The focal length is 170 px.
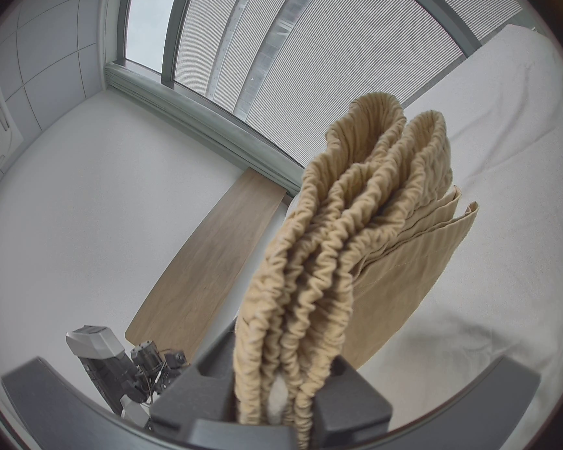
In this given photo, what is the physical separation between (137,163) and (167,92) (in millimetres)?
626

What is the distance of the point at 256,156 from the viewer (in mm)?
1219

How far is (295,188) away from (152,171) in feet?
3.697

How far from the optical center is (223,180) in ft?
4.250

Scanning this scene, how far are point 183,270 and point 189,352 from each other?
0.475 meters

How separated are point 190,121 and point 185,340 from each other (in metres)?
1.550

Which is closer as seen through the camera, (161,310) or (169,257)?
(161,310)

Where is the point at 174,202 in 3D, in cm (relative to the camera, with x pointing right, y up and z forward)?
(-74.2, 16.0, 103.5)

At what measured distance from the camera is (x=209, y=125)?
1.102 m

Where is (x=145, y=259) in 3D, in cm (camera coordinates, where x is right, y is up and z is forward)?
(-81.9, -20.5, 81.5)

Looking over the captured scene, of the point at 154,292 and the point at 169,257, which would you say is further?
the point at 169,257

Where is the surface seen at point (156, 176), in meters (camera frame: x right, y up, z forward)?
(-0.916, 0.361, 1.024)

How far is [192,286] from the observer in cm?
85.6

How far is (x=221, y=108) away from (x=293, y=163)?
773 millimetres

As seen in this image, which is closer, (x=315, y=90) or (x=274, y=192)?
(x=315, y=90)

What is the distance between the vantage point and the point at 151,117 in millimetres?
1131

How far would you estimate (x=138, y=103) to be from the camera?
104.3 cm

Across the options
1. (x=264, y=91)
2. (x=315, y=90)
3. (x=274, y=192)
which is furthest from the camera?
(x=274, y=192)

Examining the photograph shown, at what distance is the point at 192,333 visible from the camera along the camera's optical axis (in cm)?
75.0

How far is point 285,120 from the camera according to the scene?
1.092 m

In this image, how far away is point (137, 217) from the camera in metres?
0.869

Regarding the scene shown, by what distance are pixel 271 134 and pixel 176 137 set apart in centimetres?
85.0

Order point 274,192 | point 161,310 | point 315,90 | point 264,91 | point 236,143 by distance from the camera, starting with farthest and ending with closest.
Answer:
point 274,192, point 236,143, point 264,91, point 315,90, point 161,310
